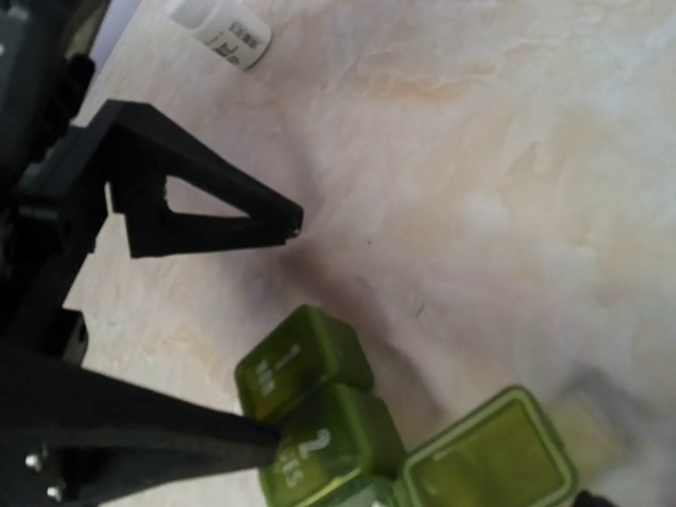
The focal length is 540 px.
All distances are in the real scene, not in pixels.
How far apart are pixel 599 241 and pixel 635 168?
0.023 m

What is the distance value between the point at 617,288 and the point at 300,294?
0.118 metres

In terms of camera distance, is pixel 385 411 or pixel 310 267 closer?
pixel 385 411

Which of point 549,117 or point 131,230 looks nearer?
point 549,117

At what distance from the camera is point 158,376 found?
26.0cm

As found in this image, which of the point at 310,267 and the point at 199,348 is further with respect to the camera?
the point at 199,348

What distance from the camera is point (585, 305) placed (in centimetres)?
13.3

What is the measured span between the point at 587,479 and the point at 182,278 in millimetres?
217

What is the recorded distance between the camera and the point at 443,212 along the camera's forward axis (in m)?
0.177

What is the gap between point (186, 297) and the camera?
268 millimetres

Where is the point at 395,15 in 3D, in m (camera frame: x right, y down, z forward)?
(0.029, -0.110, 0.236)

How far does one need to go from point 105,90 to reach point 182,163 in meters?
0.419

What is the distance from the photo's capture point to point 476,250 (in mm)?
163

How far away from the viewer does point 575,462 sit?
4.74 inches

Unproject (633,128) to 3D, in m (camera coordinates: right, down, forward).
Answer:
(0.086, -0.036, 0.141)

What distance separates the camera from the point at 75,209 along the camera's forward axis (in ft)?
0.530

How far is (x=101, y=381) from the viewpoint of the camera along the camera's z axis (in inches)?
4.75

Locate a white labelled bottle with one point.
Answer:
(224,32)
